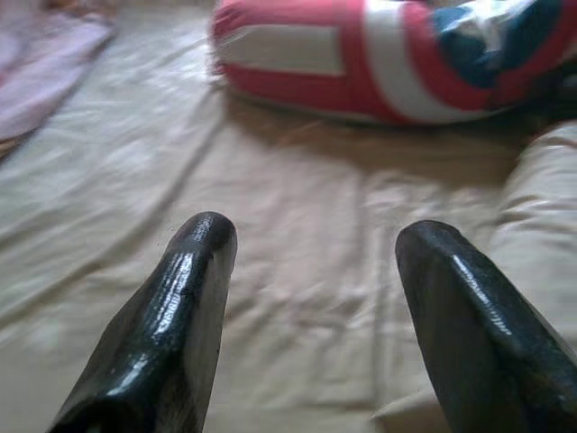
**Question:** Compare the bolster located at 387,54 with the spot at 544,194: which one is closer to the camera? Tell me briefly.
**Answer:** The spot at 544,194 is closest.

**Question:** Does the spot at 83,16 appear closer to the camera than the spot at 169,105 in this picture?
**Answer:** no

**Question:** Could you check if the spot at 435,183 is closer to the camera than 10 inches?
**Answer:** no

